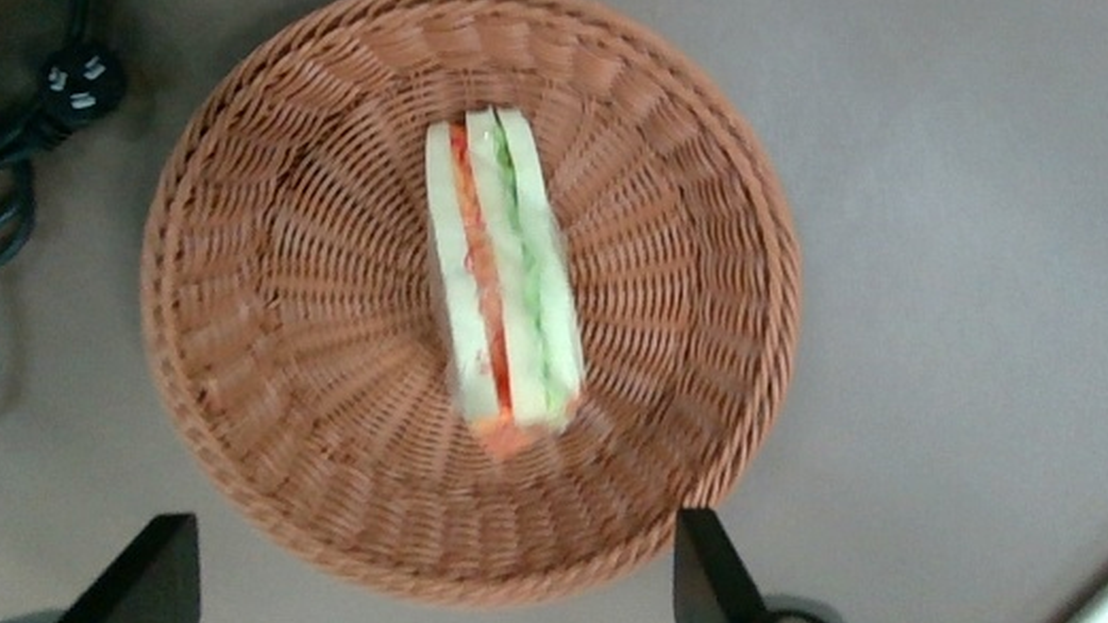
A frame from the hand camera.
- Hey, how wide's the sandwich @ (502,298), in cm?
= 5.2
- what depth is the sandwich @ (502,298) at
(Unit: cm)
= 31.8
